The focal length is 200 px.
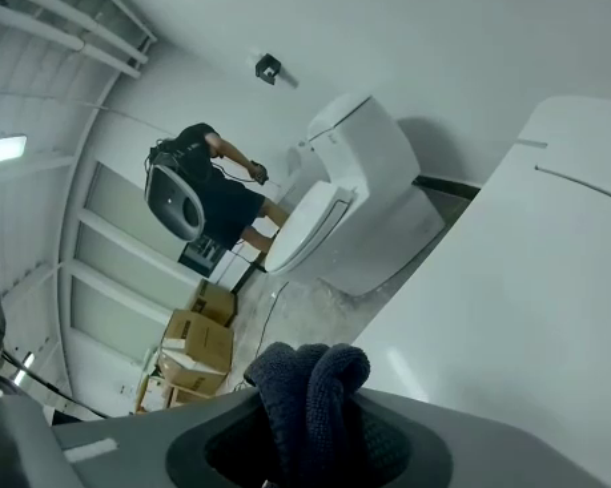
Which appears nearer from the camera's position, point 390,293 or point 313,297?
point 390,293

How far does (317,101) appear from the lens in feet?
3.941

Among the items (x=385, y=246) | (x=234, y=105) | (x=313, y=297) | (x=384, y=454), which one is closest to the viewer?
(x=384, y=454)

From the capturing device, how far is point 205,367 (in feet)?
4.619

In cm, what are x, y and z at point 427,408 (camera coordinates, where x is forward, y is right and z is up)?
(5.5, 5.0, -6.4)

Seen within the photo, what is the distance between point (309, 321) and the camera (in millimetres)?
1141

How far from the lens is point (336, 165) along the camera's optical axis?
79.6 centimetres

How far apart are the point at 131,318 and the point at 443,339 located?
3782mm

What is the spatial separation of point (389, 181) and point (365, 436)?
0.691 meters

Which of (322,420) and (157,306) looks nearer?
(322,420)

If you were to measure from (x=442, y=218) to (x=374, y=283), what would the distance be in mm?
423

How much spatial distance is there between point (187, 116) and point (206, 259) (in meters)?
1.814

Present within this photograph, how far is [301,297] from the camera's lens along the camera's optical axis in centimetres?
137.7

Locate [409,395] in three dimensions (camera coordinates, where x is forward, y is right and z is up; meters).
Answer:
(0.143, 0.101, -0.141)

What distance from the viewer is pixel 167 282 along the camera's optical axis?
255.6 cm

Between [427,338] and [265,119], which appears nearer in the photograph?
[427,338]

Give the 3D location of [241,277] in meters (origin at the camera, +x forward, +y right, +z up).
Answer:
(2.795, -0.925, -0.461)

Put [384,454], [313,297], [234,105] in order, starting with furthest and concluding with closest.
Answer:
[234,105]
[313,297]
[384,454]

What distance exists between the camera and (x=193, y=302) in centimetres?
207.4

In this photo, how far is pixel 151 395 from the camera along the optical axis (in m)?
1.313

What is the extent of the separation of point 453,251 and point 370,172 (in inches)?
18.87

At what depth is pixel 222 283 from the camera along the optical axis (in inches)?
110.17

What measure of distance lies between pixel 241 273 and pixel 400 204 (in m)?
2.477
